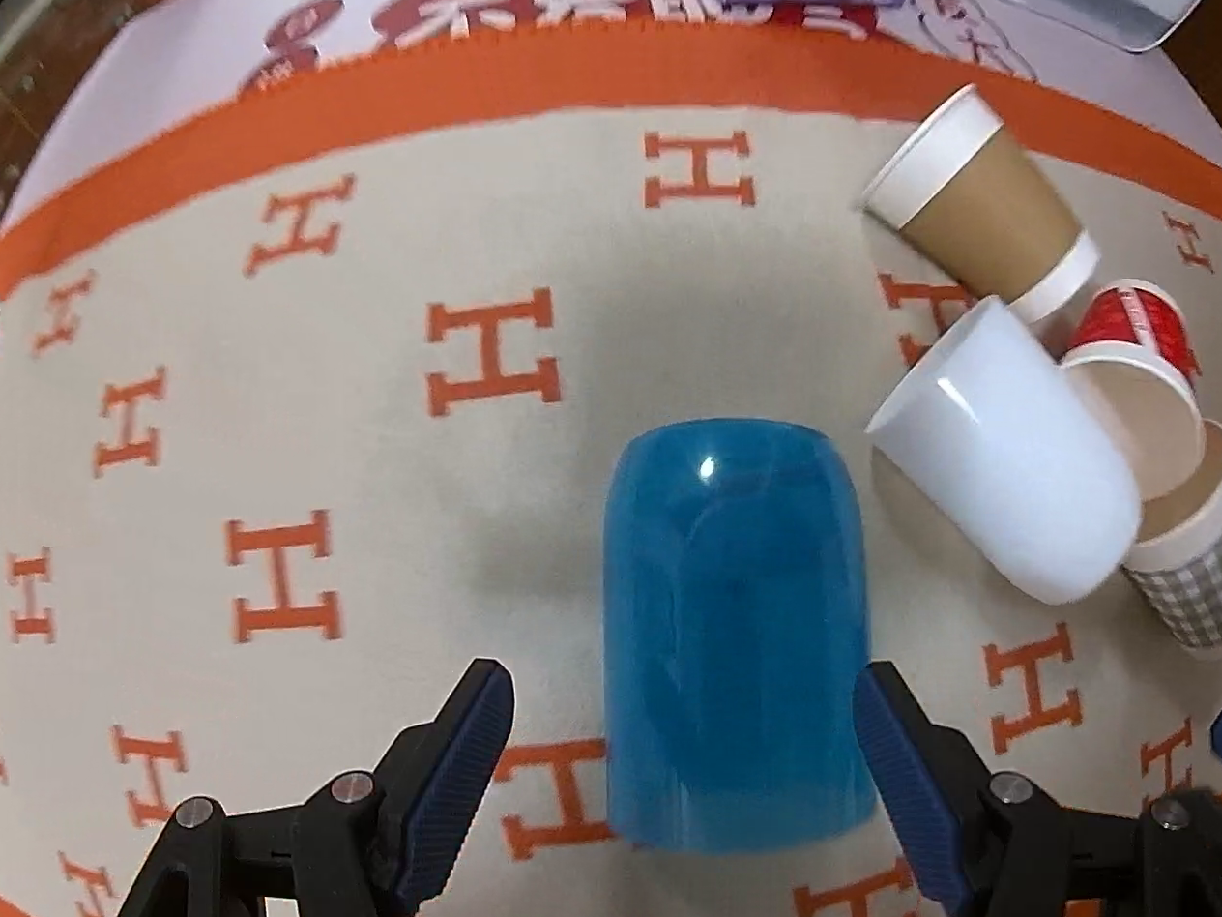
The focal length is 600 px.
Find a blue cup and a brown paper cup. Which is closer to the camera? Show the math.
Blue cup: pixel (736, 581), depth ≈ 13.8 cm
Brown paper cup: pixel (961, 192), depth ≈ 18.1 cm
Compare the depths: 13.8 < 18.1
Closer to the camera: blue cup
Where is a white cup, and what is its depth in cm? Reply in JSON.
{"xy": [988, 428], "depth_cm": 16.0}
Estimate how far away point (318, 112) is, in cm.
21.3
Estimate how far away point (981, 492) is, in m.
0.169
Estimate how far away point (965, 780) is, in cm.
7.8
